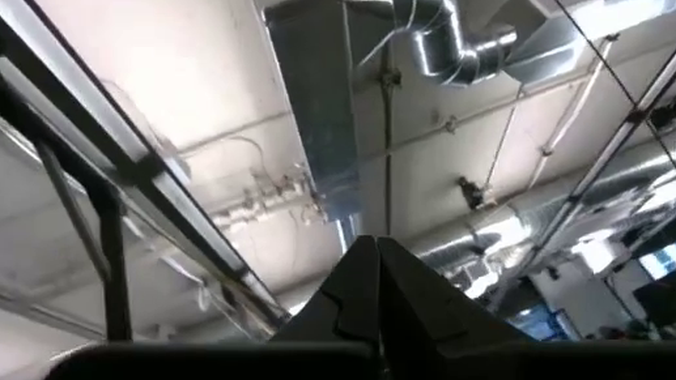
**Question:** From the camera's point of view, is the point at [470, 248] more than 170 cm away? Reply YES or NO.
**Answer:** YES

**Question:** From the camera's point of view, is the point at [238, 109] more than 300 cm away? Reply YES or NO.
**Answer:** NO

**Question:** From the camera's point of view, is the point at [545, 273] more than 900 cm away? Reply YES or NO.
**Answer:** NO

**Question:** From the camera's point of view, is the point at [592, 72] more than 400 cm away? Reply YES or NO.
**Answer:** NO

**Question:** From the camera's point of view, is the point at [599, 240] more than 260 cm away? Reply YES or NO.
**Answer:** YES

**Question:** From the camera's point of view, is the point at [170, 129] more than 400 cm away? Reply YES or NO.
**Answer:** NO

